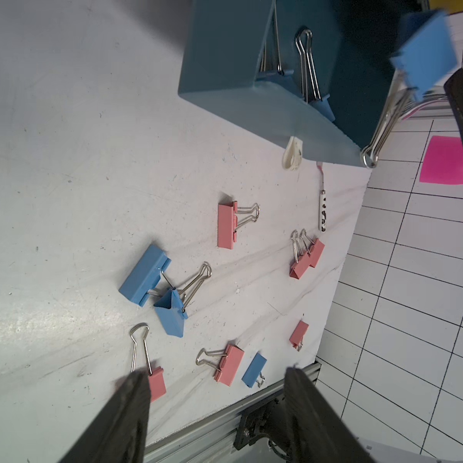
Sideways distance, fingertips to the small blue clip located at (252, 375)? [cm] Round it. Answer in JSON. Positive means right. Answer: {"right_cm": 7}
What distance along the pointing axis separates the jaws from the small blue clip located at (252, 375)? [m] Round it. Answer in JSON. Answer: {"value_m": 0.23}
